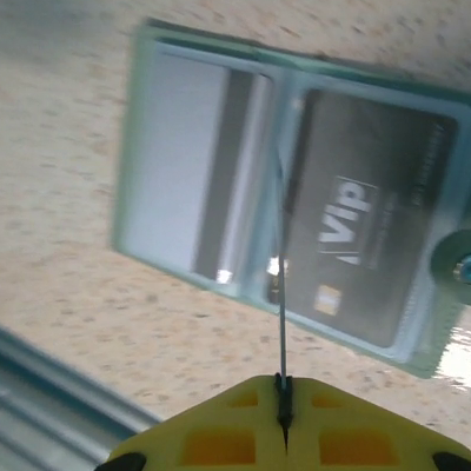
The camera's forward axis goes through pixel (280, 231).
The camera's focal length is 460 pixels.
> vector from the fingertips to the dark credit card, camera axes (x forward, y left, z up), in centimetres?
(6.7, -3.0, 6.0)
